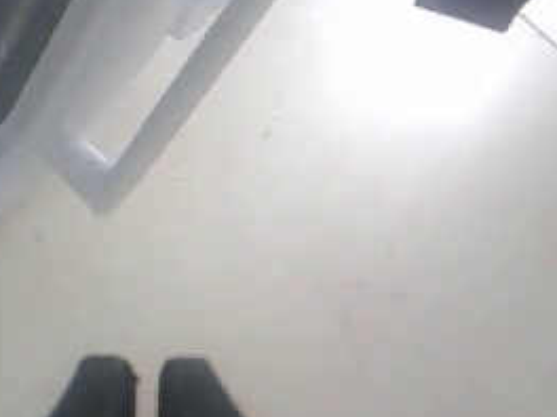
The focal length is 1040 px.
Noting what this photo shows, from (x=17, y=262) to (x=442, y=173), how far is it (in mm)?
306

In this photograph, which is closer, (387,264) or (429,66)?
(387,264)

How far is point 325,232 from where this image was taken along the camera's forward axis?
580mm

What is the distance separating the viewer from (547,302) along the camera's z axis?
0.647 metres

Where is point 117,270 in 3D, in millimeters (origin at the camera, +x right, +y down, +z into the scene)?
(-76, 30, 487)

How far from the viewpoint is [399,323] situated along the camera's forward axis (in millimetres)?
569

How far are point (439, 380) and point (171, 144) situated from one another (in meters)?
0.188

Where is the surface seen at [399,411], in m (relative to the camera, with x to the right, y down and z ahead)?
(0.060, 0.102, 0.531)

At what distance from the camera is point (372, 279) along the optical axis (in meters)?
0.577

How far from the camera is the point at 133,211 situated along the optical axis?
0.513 m

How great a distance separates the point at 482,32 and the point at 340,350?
14.06 inches

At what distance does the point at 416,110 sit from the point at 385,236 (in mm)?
126

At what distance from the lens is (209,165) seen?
1.844 ft

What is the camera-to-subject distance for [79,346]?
1.481 feet

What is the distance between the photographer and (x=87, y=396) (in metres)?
0.106

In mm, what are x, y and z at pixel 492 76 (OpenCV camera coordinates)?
(153, -95, 770)

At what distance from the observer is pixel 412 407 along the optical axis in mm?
538

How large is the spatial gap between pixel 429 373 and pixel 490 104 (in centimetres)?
25.6

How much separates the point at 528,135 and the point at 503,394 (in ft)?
0.764
